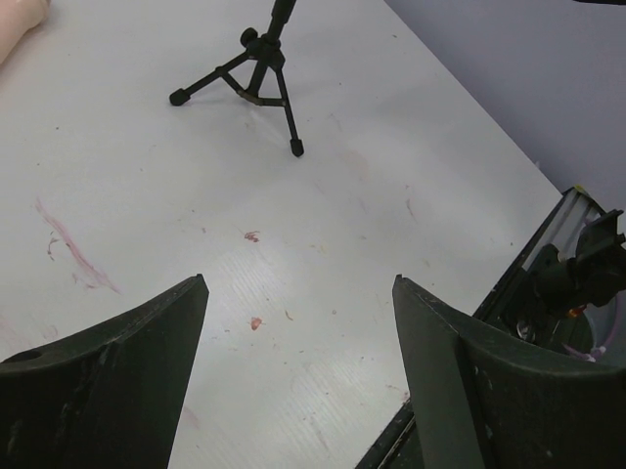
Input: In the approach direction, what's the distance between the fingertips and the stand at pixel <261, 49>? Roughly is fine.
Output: 0.34 m
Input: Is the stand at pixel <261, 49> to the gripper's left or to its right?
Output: Left
